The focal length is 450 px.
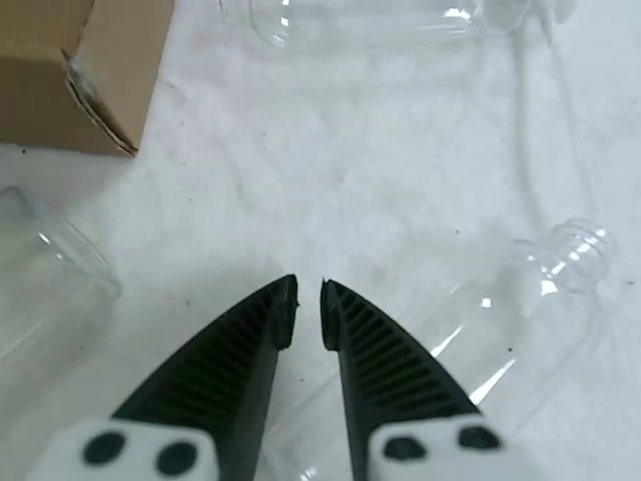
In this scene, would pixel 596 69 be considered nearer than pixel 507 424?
No

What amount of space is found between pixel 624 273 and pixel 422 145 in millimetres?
101

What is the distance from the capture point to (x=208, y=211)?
18.0 cm

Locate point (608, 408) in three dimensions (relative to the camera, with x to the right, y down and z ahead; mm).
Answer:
(109, 65, 176)

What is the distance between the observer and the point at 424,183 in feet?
0.633

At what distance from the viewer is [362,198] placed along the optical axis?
0.617ft

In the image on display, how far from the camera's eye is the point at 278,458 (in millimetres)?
154

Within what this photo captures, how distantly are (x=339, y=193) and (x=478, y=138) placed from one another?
6.9 cm

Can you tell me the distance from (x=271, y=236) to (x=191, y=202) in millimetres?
35

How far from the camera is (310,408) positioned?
0.525 feet

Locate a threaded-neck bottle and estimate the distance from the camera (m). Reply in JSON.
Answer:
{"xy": [546, 316], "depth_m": 0.180}

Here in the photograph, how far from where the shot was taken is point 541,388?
17.2cm

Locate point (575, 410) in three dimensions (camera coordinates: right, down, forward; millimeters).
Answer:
(95, 65, 174)

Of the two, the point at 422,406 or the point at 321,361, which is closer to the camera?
the point at 422,406

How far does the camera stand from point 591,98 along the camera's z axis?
22.2 cm

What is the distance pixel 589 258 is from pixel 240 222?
5.67 inches

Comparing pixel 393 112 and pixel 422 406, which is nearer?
pixel 422 406

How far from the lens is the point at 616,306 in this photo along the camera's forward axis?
18.6cm
